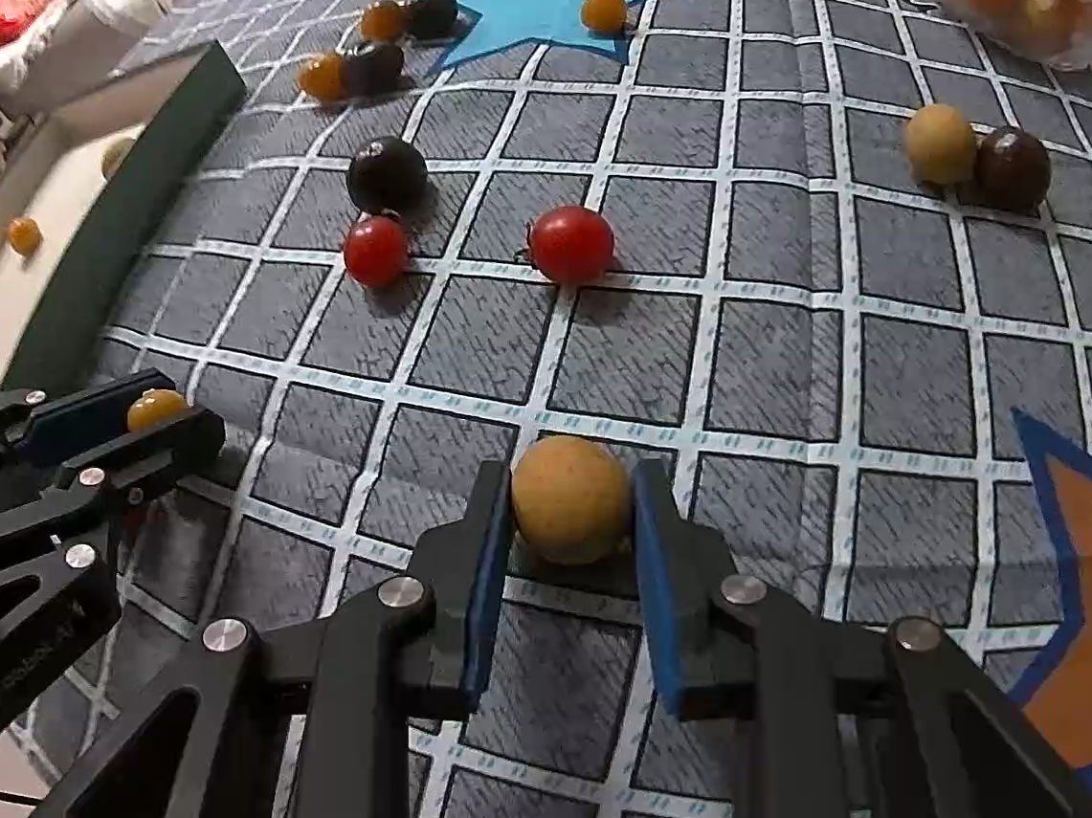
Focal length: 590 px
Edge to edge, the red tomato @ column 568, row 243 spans 22 millimetres.
